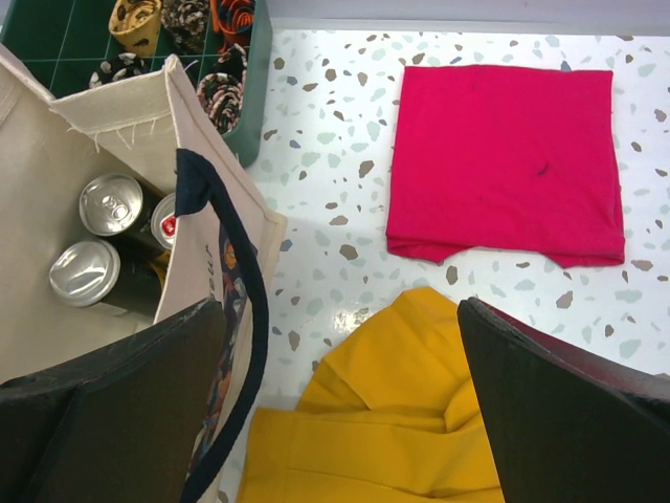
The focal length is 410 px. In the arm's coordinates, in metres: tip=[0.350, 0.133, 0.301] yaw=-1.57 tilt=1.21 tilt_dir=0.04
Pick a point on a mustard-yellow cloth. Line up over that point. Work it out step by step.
Mustard-yellow cloth: pixel (384, 429)
Where the gripper would land: (370, 365)
Gap right in the picture ≈ 0.012 m
Gap up in the picture ≈ -0.055 m
Picture right, in the arm's axes = (cos(yaw), sin(yaw)) = (cos(-1.57), sin(-1.57)) = (0.001, -1.000)
Picture up, in the arm's axes = (-sin(yaw), cos(yaw)) = (1.000, 0.001)
Move = gap right × picture right + gap up × picture up = 0.012 × (0.001, -1.000) + (-0.055) × (1.000, 0.001) = (-0.055, -0.012) m
New position = tip + move = (0.350, 0.133) + (-0.055, -0.012) = (0.295, 0.121) m
Length of the move = √((-0.055)² + (-0.012)²) = 0.056 m
Lined up to begin with (within 0.02 m)? 0.056 ≥ 0.02, so no
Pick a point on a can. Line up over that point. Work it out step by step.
Can: pixel (108, 278)
Where the gripper would land: (370, 365)
Gap right in the picture ≈ -0.194 m
Gap up in the picture ≈ 0.056 m
Picture right, in the arm's axes = (cos(yaw), sin(yaw)) = (cos(-1.57), sin(-1.57)) = (0.001, -1.000)
Picture up, in the arm's axes = (-sin(yaw), cos(yaw)) = (1.000, 0.001)
Move = gap right × picture right + gap up × picture up = -0.194 × (0.001, -1.000) + 0.056 × (1.000, 0.001) = (0.056, 0.194) m
New position = tip + move = (0.350, 0.133) + (0.056, 0.194) = (0.406, 0.327) m
Length of the move = √(0.056² + 0.194²) = 0.202 m
Lined up to begin with (within 0.02 m)? 0.202 ≥ 0.02, so no
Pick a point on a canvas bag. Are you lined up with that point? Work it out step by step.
Canvas bag: pixel (144, 115)
Where the gripper would land: (370, 365)
Gap right in the picture ≈ -0.123 m
Gap up in the picture ≈ 0.129 m
Picture right, in the arm's axes = (cos(yaw), sin(yaw)) = (cos(-1.57), sin(-1.57)) = (0.001, -1.000)
Picture up, in the arm's axes = (-sin(yaw), cos(yaw)) = (1.000, 0.001)
Move = gap right × picture right + gap up × picture up = -0.123 × (0.001, -1.000) + 0.129 × (1.000, 0.001) = (0.129, 0.123) m
New position = tip + move = (0.350, 0.133) + (0.129, 0.123) = (0.479, 0.256) m
Length of the move = √(0.129² + 0.123²) = 0.178 m
Lined up (within 0.02 m)? 0.178 ≥ 0.02, so no
